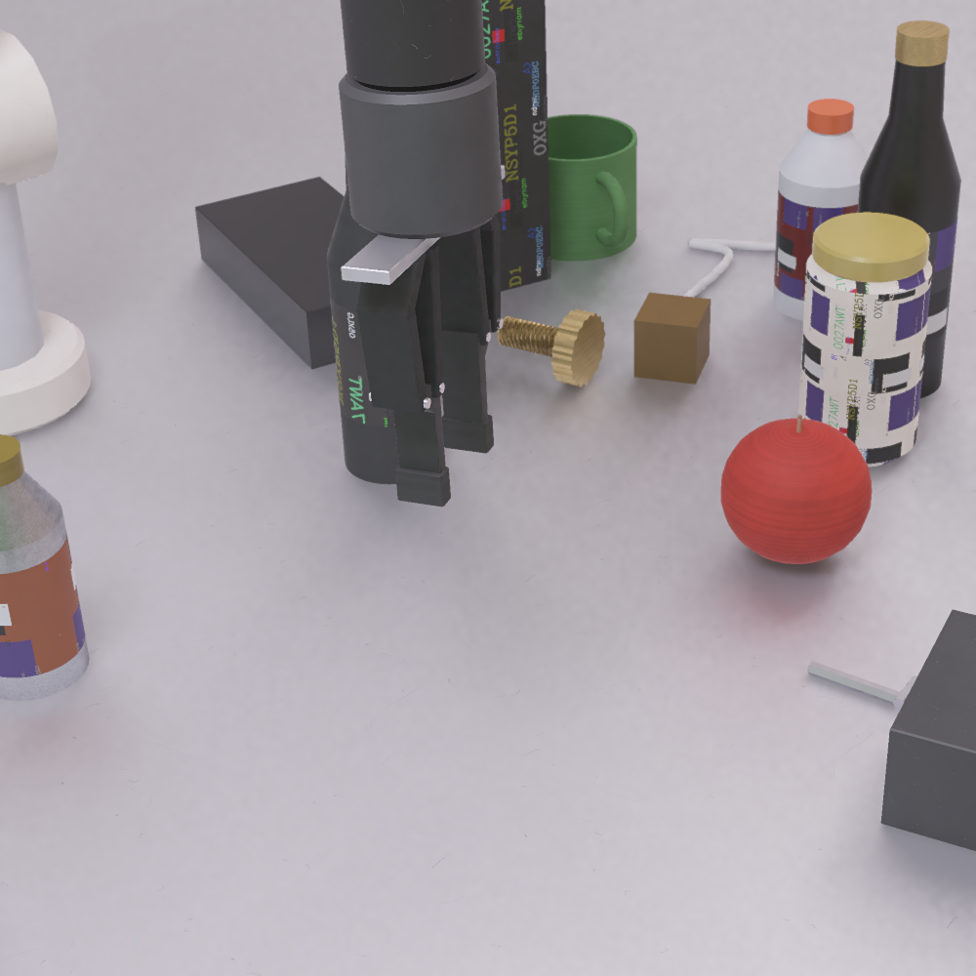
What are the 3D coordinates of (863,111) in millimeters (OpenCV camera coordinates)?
(314, -315, 1641)

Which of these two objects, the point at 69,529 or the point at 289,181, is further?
the point at 289,181

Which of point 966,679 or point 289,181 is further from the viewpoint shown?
point 289,181

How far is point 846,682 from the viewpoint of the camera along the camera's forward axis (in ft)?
3.24

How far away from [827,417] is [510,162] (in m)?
0.32

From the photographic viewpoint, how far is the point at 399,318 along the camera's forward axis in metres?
0.80

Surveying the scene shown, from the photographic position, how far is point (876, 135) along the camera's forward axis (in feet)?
5.24

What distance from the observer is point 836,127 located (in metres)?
1.27

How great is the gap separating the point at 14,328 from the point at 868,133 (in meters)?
0.74

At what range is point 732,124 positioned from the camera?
162.7 cm

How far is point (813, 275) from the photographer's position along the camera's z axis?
3.678ft

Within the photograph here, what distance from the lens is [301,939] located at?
0.86 meters

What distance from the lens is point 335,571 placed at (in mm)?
1096

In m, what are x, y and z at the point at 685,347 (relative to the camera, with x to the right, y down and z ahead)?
(0.126, -0.089, 1.248)

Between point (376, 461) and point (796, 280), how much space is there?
337 mm

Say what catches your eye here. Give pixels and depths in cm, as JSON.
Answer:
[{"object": "bolt", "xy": [560, 344], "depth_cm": 123.7}, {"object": "hex key", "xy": [861, 684], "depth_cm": 98.4}]

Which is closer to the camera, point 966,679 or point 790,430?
point 966,679

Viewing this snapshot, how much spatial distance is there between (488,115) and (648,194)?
732mm
